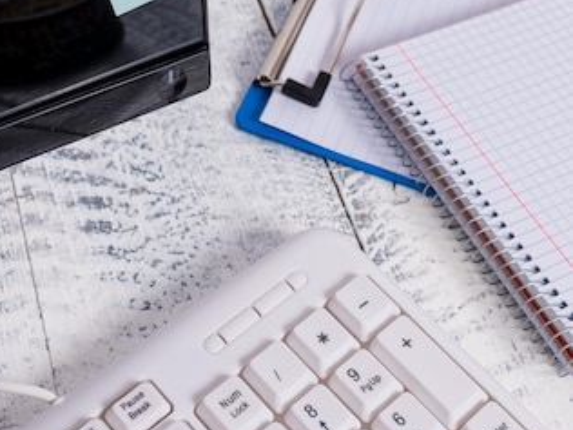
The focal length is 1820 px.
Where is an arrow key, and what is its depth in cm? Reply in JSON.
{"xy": [408, 429], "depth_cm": 47.3}
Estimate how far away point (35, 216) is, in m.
0.56
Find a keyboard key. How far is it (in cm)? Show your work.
Position in the image: (428, 371)
Opposite edges: (385, 329), (470, 412)
Size in the image = sqrt((470 - 385)**2 + (412 - 329)**2) = 119 px
True size ~ 3.2 cm
Distance = focal length * true size / size in the image = 1820 * 3.2 / 119 = 48.9 cm
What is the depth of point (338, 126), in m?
0.58
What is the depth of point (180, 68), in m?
0.57
